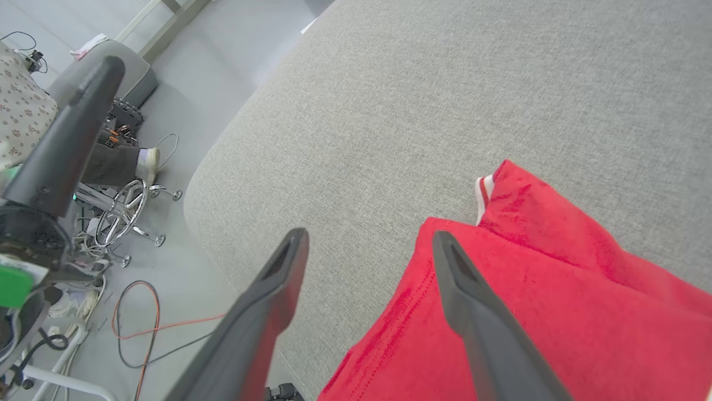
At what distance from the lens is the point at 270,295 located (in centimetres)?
7.8

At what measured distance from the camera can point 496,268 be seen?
0.521 feet

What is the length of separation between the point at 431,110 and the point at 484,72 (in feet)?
0.165

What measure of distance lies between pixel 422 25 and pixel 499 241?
0.856ft

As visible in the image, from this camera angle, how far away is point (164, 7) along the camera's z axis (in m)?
2.095

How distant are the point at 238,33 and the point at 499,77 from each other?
1.782m

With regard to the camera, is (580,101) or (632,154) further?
(580,101)

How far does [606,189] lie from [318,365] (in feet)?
0.712

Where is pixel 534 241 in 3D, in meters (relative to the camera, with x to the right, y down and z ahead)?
(0.090, 0.021, 0.156)

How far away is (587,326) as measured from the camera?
131 millimetres

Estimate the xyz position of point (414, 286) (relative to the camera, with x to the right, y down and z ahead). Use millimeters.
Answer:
(36, 53, 191)

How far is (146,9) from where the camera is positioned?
2.013m

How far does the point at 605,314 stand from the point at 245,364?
5.76 inches

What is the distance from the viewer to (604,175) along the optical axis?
173 mm

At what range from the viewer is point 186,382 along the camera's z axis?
58mm

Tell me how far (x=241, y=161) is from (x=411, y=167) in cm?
23.8

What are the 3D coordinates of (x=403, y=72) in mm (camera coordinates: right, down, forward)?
(46, -123, 303)

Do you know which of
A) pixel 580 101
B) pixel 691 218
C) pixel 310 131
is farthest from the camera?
pixel 310 131

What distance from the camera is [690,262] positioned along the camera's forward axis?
0.451 feet

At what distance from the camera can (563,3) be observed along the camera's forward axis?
0.248m

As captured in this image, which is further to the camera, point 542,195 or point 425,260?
point 425,260

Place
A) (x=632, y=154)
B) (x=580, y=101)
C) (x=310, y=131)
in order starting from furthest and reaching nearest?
(x=310, y=131), (x=580, y=101), (x=632, y=154)
